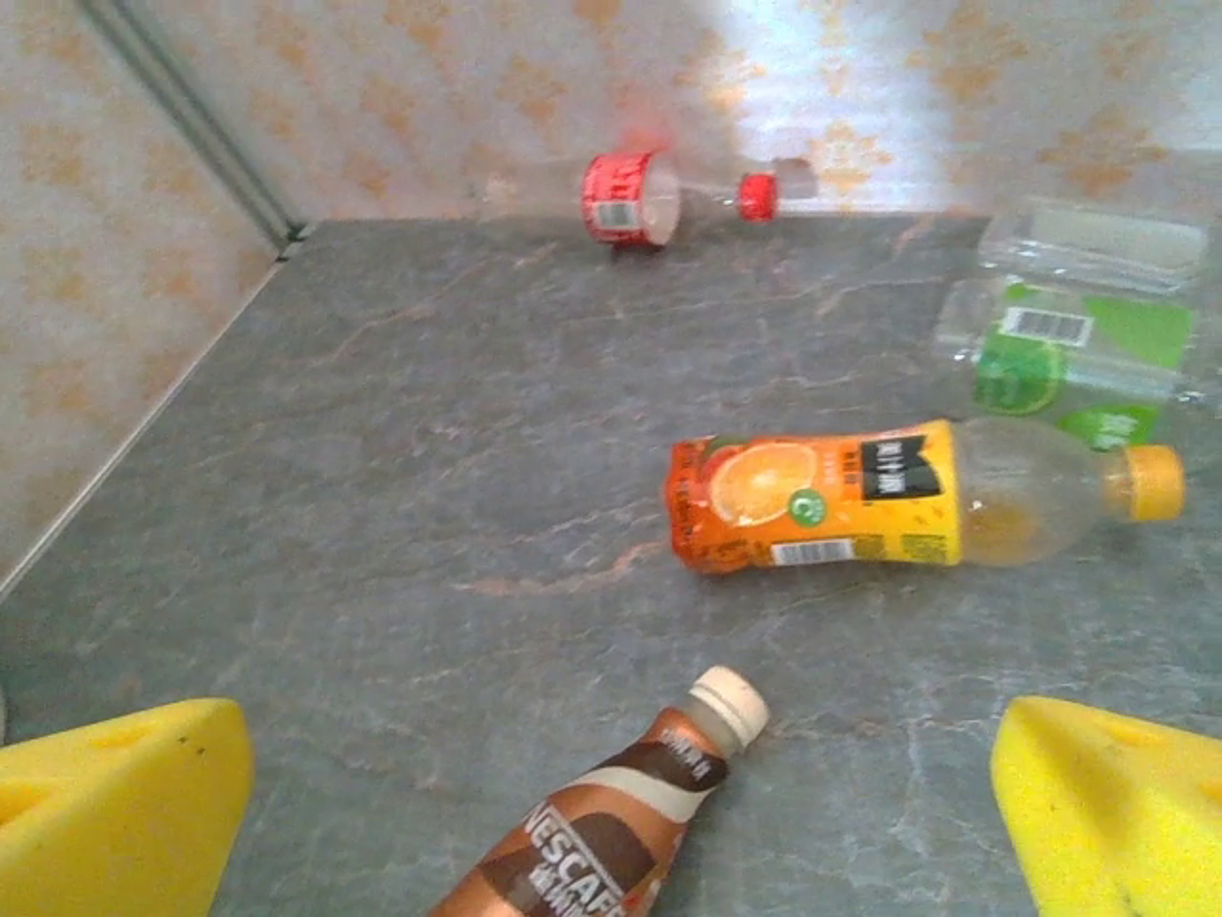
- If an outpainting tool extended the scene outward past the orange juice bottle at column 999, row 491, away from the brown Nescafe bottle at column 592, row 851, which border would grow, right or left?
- Right
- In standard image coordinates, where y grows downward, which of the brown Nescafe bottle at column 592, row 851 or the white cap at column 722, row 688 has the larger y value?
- The brown Nescafe bottle
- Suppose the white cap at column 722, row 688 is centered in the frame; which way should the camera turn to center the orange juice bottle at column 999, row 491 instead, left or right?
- Right
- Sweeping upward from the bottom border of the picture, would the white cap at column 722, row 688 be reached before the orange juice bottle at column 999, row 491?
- Yes
